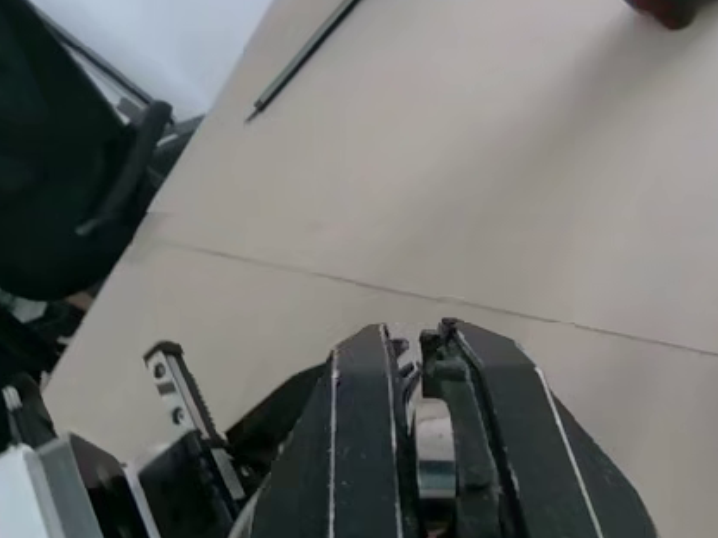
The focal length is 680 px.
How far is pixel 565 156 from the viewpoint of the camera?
34.8 cm

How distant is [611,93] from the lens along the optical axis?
35.1cm

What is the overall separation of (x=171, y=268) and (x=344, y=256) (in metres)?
0.213

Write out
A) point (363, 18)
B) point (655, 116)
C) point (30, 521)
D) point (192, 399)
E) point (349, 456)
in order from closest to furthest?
point (349, 456)
point (30, 521)
point (192, 399)
point (655, 116)
point (363, 18)

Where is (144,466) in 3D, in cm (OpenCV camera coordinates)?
(-7.5, 6.9, 23.3)

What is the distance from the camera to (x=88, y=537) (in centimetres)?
19.1

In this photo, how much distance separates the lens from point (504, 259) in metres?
0.335

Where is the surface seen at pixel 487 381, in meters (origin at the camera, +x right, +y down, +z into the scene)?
(0.014, 0.012, 0.074)

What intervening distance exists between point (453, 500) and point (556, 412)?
0.016m

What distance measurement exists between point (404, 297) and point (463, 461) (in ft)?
0.992

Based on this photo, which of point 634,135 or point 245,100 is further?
point 245,100

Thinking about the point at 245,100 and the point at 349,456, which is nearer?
the point at 349,456

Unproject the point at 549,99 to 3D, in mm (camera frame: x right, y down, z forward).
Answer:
(104, -93, 377)

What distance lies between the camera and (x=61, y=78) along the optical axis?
98.4 centimetres

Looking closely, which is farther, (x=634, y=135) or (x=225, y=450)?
(x=634, y=135)

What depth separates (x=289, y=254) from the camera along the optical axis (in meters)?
0.465

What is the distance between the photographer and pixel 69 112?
1.006 metres

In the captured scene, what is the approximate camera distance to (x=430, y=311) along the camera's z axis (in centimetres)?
34.9

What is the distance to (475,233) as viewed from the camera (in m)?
0.358

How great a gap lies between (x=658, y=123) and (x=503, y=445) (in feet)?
0.971

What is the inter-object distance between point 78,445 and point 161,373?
0.155 ft

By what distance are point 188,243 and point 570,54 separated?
339 mm

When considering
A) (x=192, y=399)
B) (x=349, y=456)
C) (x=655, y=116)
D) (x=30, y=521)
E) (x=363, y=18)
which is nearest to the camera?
(x=349, y=456)
